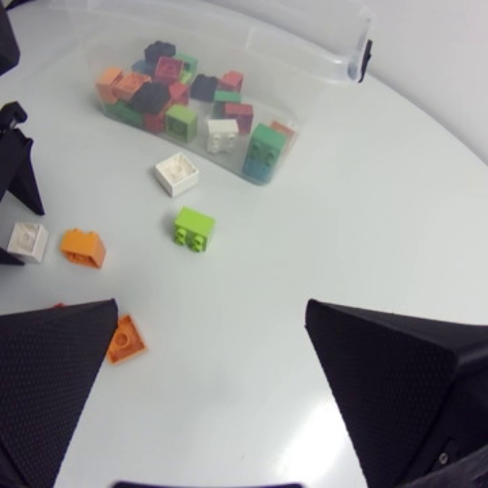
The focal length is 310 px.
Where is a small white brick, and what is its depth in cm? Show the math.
Position in the image: (178, 175)
Edges: (160, 184), (193, 165)
Size in pixels = √((193 − 160)² + (184 − 165)²) = 38 px
Real size ≈ 3.9 cm
Distance = focal length × real size / size in pixels = 310 × 3.9 / 38 = 31.8 cm
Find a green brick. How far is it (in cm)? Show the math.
Position in the image: (193, 224)
Edges: (175, 222), (210, 237)
Size in pixels = √((210 − 175)² + (237 − 222)²) = 38 px
Real size ≈ 3.2 cm
Distance = focal length × real size / size in pixels = 310 × 3.2 / 38 = 26.1 cm
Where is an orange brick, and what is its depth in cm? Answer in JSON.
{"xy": [126, 344], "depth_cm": 21.8}
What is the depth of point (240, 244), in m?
0.292
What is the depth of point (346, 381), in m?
0.074
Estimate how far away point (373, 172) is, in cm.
35.6
